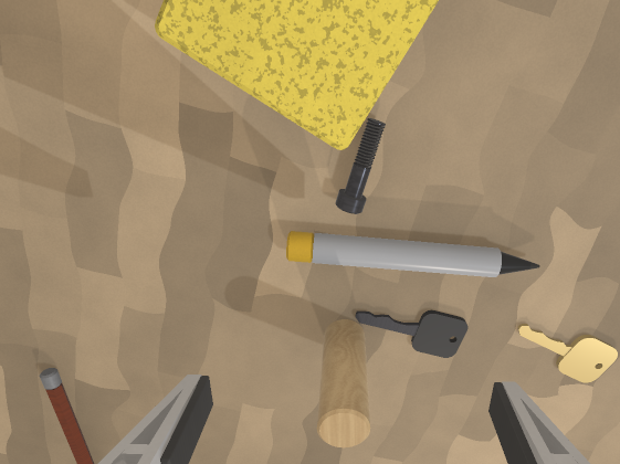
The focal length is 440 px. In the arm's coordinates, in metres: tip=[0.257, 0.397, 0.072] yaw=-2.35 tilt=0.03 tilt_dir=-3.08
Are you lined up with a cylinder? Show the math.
Cylinder: pixel (344, 386)
Where the gripper would land: (349, 261)
Error right in the picture ≈ -0.002 m
Error up in the picture ≈ -0.033 m
Picture right, in the arm's axes = (cos(yaw), sin(yaw)) = (cos(-2.35), sin(-2.35)) = (-0.703, -0.711)
Picture up, in the arm's axes = (-sin(yaw), cos(yaw)) = (0.711, -0.703)
Move = error right × picture right + error up × picture up = -0.002 × (-0.703, -0.711) + (-0.033) × (0.711, -0.703) = (-0.022, 0.025) m
New position = tip + move = (0.257, 0.397) + (-0.022, 0.025) = (0.235, 0.422) m
Distance to move = √((-0.022)² + 0.025²) = 0.033 m
Lined up (within 0.02 m)? 0.033 ≥ 0.02, so no
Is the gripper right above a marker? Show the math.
Marker: pixel (402, 254)
Where the gripper would land: (349, 261)
Error right in the picture ≈ 0.023 m
Error up in the picture ≈ 0.010 m
Picture right, in the arm's axes = (cos(yaw), sin(yaw)) = (cos(-2.35), sin(-2.35)) = (-0.703, -0.711)
Picture up, in the arm's axes = (-sin(yaw), cos(yaw)) = (0.711, -0.703)
Move = error right × picture right + error up × picture up = 0.023 × (-0.703, -0.711) + 0.010 × (0.711, -0.703) = (-0.009, -0.023) m
New position = tip + move = (0.257, 0.397) + (-0.009, -0.023) = (0.248, 0.374) m
Distance to move = √((-0.009)² + (-0.023)²) = 0.025 m
Lined up (within 0.02 m)? 0.025 ≥ 0.02, so no
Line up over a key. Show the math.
Key: pixel (424, 331)
Where the gripper would land: (349, 261)
Error right in the picture ≈ 0.039 m
Error up in the picture ≈ -0.038 m
Picture right, in the arm's axes = (cos(yaw), sin(yaw)) = (cos(-2.35), sin(-2.35)) = (-0.703, -0.711)
Picture up, in the arm's axes = (-sin(yaw), cos(yaw)) = (0.711, -0.703)
Move = error right × picture right + error up × picture up = 0.039 × (-0.703, -0.711) + (-0.038) × (0.711, -0.703) = (-0.054, -0.001) m
New position = tip + move = (0.257, 0.397) + (-0.054, -0.001) = (0.203, 0.396) m
Distance to move = √((-0.054)² + (-0.001)²) = 0.054 m
Lined up already (within 0.02 m)? 0.054 ≥ 0.02, so no
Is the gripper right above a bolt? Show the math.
Bolt: pixel (360, 169)
Where the gripper would land: (349, 261)
Error right in the picture ≈ 0.005 m
Error up in the picture ≈ 0.047 m
Picture right, in the arm's axes = (cos(yaw), sin(yaw)) = (cos(-2.35), sin(-2.35)) = (-0.703, -0.711)
Picture up, in the arm's axes = (-sin(yaw), cos(yaw)) = (0.711, -0.703)
Move = error right × picture right + error up × picture up = 0.005 × (-0.703, -0.711) + 0.047 × (0.711, -0.703) = (0.030, -0.037) m
New position = tip + move = (0.257, 0.397) + (0.030, -0.037) = (0.287, 0.360) m
Distance to move = √(0.030² + (-0.037)²) = 0.048 m
Lined up (within 0.02 m)? 0.048 ≥ 0.02, so no
